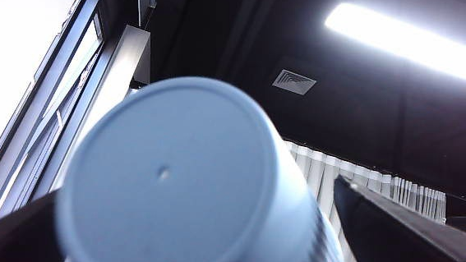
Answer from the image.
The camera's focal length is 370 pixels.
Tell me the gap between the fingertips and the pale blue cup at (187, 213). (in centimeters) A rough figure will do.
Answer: 5
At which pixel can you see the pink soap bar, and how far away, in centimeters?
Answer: no pink soap bar visible
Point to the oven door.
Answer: no oven door visible
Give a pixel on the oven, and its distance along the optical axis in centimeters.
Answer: not in view
